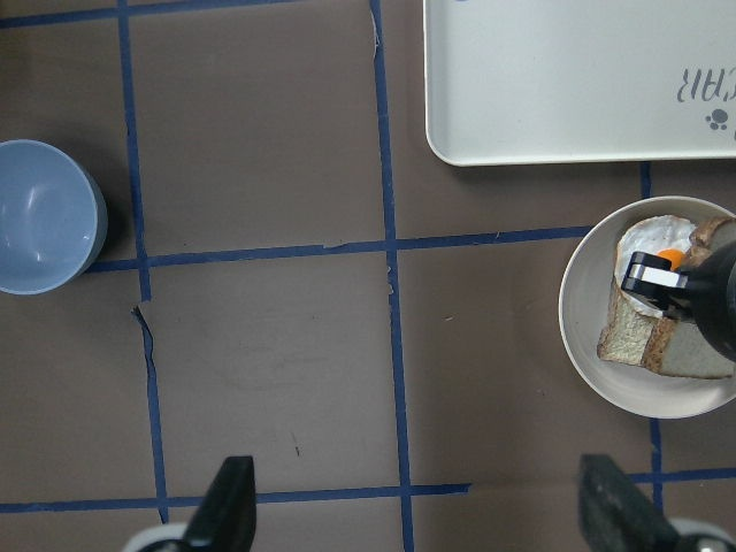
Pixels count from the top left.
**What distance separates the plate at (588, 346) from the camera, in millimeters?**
From the lens, the plate at (588, 346) is about 497 mm away.

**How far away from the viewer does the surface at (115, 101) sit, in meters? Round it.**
The camera sees the surface at (115, 101) at a depth of 0.51 m.

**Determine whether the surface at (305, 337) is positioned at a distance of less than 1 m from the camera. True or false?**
True

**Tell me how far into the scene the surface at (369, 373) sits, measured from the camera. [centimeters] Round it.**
From the viewpoint of this photo, the surface at (369, 373) is 51 cm away.

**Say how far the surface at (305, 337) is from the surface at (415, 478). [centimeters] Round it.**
The segment joining the surface at (305, 337) and the surface at (415, 478) has a length of 17 cm.

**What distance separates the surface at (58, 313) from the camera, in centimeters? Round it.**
Measured from the camera, the surface at (58, 313) is 52 cm away.

